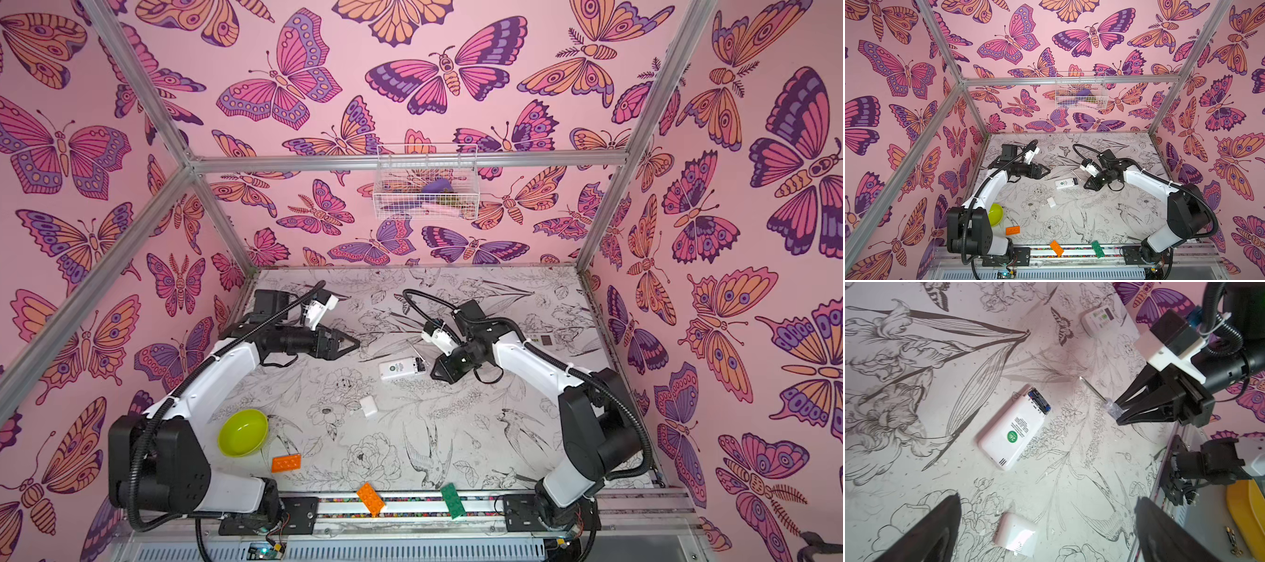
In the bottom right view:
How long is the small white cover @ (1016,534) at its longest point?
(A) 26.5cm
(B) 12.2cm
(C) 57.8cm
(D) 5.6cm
D
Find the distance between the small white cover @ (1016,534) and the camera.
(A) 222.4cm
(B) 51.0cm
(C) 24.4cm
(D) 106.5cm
C
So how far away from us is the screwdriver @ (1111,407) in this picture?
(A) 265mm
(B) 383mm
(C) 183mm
A
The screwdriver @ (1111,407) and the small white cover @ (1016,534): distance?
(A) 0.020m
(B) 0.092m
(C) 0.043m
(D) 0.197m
D
